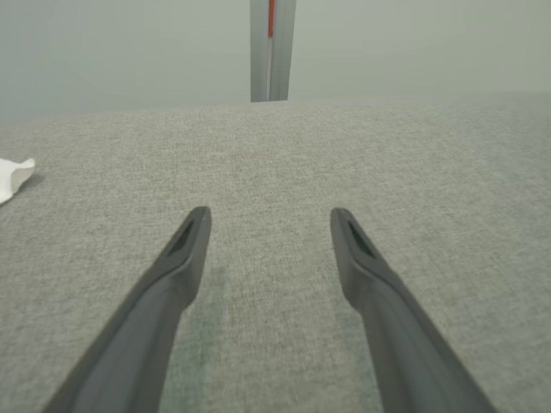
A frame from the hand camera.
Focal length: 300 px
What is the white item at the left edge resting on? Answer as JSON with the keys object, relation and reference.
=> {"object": "white item", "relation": "on", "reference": "grey surface"}
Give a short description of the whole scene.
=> Two dark gripper fingers reach in from the bottom of the view with an open gap between them. The area in front of them is mostly empty, and a pale plain background lies behind it.
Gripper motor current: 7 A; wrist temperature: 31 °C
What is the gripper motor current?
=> The gripper motor current is 7 A.
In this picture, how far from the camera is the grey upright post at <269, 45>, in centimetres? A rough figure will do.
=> 54 cm.
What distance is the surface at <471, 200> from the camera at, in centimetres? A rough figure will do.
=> 16 cm.
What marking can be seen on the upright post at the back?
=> A red vertical stripe
